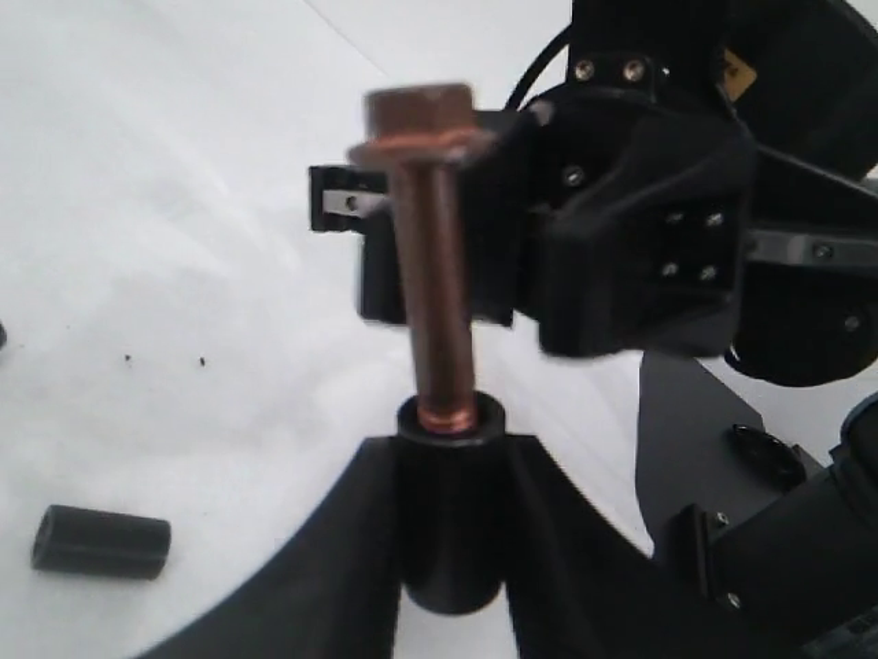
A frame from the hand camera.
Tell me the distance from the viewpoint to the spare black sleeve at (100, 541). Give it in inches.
Somewhere near 7.5 in.
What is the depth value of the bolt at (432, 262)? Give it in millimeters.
Looks like 91 mm.
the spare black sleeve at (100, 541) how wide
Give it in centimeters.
Roughly 1.8 cm.
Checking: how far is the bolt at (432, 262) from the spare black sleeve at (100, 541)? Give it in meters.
Around 0.154 m, point to point.
